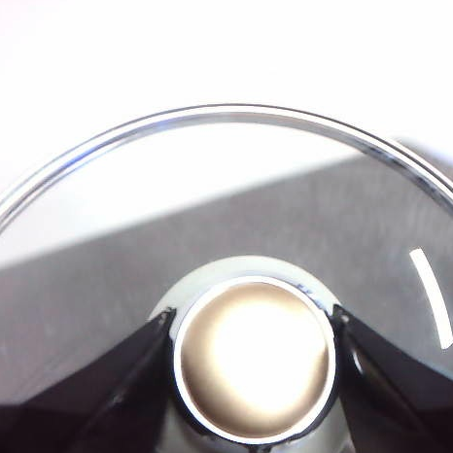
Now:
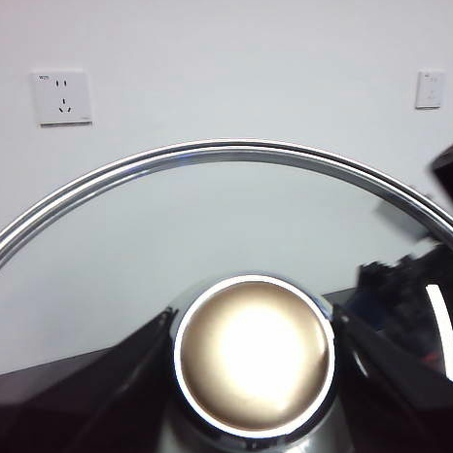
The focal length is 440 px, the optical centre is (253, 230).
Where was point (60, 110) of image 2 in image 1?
out of view
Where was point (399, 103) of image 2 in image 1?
out of view
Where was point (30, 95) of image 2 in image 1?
out of view
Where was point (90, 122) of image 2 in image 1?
out of view
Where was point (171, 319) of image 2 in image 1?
on the gripper
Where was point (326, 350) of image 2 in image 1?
moved
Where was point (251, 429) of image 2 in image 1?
moved
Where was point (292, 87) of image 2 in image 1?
out of view
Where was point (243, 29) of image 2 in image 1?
out of view
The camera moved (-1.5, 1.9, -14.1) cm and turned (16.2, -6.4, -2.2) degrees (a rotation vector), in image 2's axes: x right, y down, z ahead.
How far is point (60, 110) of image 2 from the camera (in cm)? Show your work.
In image 1: out of view, so can't triangulate
Depth by eye: about 77.4 cm
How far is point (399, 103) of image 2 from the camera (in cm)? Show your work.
In image 1: out of view, so can't triangulate
Depth by eye: about 108.4 cm
